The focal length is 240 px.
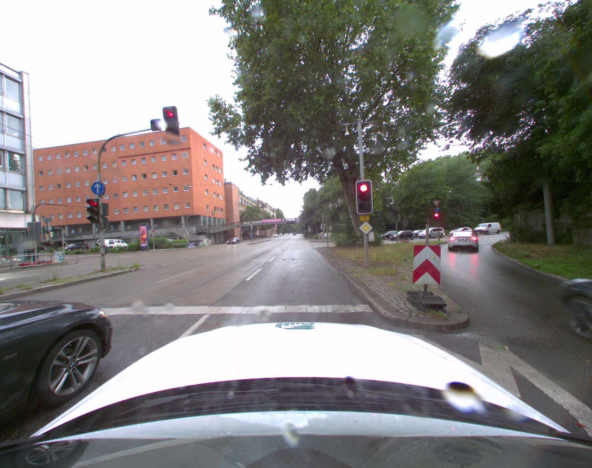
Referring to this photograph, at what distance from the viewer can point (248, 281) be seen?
7892 mm

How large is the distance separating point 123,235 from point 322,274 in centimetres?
6592

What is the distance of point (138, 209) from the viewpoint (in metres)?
57.9

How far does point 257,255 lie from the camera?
18375 millimetres

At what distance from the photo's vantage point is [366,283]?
21.9ft

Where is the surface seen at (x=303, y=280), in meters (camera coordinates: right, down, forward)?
(0.22, 1.51, 7.82)

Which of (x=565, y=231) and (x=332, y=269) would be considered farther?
(x=565, y=231)

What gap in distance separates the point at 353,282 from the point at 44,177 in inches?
3505

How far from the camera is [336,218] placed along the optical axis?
211 feet

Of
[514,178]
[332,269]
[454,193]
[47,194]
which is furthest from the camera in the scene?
[47,194]

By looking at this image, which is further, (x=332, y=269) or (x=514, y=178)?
(x=514, y=178)

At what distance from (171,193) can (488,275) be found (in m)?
61.4

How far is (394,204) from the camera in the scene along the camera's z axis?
63897 mm

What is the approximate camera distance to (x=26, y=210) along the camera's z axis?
22802 mm

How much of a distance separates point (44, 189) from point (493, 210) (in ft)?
307

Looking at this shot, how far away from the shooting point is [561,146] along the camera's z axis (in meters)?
6.20

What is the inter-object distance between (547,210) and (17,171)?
4449 centimetres

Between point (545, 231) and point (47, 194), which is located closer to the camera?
point (545, 231)

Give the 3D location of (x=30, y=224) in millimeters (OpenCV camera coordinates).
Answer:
(-21261, -730, 18662)

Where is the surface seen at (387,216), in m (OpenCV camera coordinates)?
(24.53, -4.65, 64.64)

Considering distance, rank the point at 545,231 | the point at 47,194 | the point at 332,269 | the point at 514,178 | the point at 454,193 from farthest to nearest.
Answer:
1. the point at 47,194
2. the point at 454,193
3. the point at 545,231
4. the point at 514,178
5. the point at 332,269

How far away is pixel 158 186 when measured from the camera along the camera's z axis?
5708 centimetres

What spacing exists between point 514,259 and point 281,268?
38.5 ft
